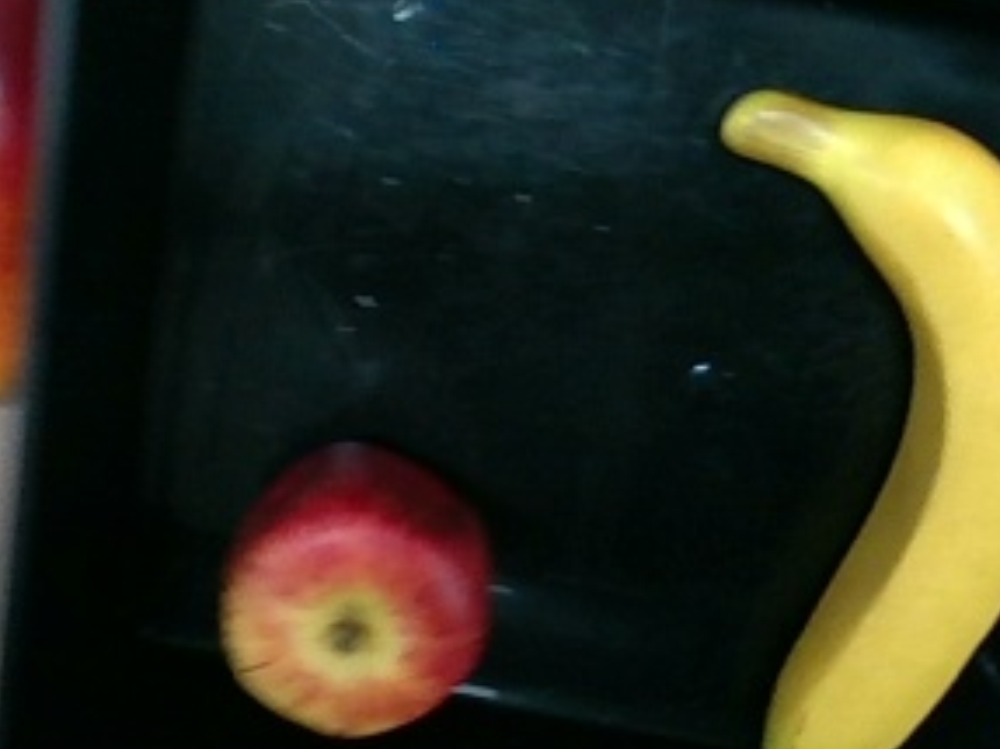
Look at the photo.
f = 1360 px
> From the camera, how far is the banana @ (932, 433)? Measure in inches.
13.5 inches
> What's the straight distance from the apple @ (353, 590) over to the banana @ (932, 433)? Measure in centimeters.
15.2 centimeters
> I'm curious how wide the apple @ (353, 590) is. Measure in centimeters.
6.9 centimeters
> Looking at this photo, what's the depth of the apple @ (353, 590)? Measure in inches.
12.9 inches
